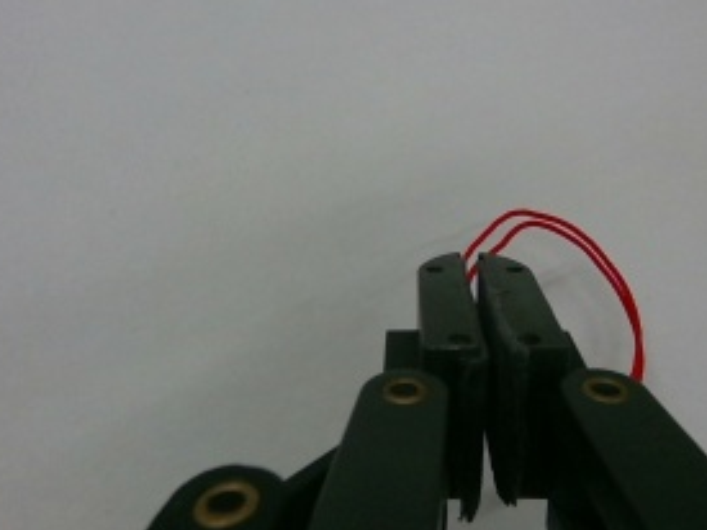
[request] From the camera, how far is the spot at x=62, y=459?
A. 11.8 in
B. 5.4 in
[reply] B
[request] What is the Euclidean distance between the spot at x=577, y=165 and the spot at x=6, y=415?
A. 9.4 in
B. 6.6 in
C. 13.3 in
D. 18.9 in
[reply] B
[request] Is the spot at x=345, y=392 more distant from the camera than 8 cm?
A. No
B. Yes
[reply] B
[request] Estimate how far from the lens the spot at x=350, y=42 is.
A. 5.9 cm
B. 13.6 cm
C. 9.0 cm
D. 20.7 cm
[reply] D
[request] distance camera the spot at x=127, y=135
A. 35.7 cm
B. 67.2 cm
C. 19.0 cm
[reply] C
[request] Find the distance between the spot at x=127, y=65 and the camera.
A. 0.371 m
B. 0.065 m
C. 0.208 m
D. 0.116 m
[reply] C
